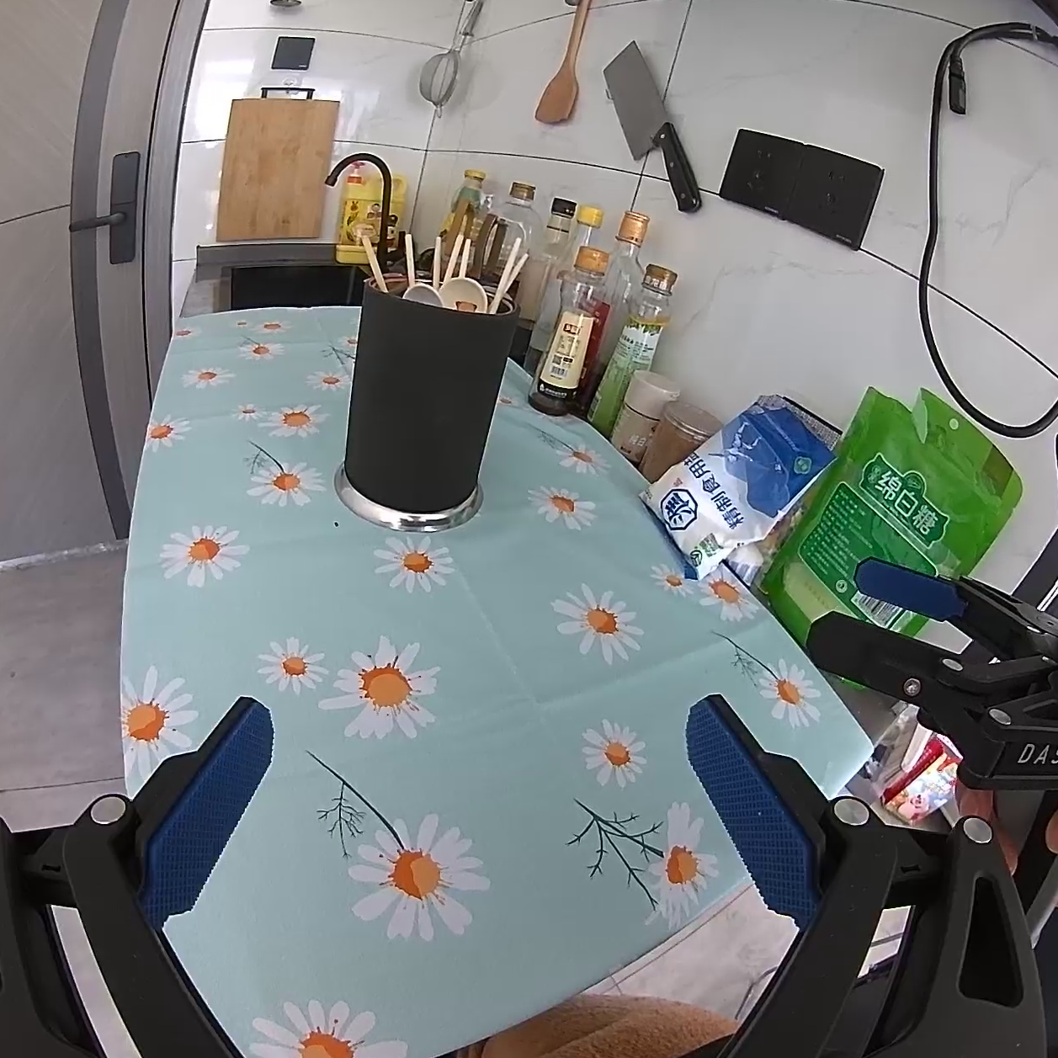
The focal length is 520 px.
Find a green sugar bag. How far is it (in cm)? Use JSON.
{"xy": [917, 491], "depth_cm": 28.8}
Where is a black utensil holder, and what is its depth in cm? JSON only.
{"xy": [427, 365], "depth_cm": 30.4}
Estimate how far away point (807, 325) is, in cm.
37.4
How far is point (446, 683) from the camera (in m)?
0.285
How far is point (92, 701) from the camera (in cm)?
100.6
